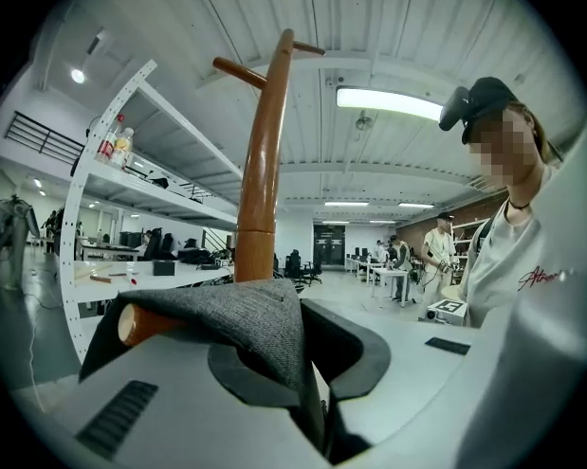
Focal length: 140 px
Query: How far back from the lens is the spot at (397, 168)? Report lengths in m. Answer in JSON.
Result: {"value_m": 2.36}
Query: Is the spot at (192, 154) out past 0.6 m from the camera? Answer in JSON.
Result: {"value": true}
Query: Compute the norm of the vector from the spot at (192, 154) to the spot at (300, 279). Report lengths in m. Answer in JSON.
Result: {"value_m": 4.83}
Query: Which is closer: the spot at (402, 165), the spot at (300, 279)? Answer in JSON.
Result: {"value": "spot at (402, 165)"}
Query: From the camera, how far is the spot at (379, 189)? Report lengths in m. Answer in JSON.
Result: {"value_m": 3.52}
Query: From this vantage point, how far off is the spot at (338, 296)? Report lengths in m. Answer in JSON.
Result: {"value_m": 3.46}
